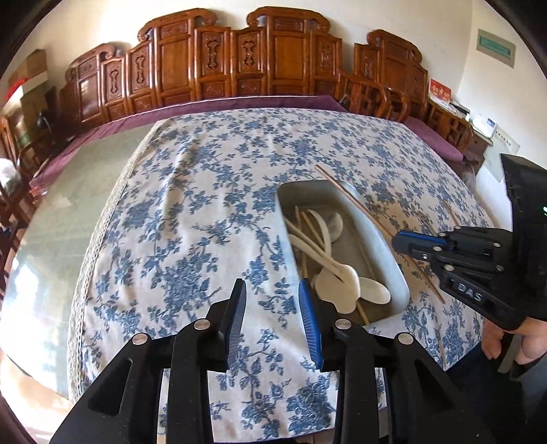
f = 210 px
What's the straight distance from the flowered cloth near (x=191, y=218) over to the tray near (x=400, y=273)? -> approx. 30.3 cm
Which is the more faraway one, the flowered cloth near (x=191, y=218) or the tray near (x=400, y=273)? -> the flowered cloth
From this vantage point, how far off is point (x=394, y=70)? -> approx. 100.1 cm
Does point (x=196, y=301) appear deeper in the image than point (x=116, y=170)? Answer yes or no. -> no
Depth of point (x=128, y=286) from the viewer? -> approx. 23.5 cm
From the camera, how far is point (x=356, y=284)? -> approx. 22.4 cm
How far does point (x=416, y=310) lie from the point of view of this shot? -> approx. 23.2 cm
Please tell me the depth of point (x=106, y=128) as seen from the camera. -> approx. 89.4 cm
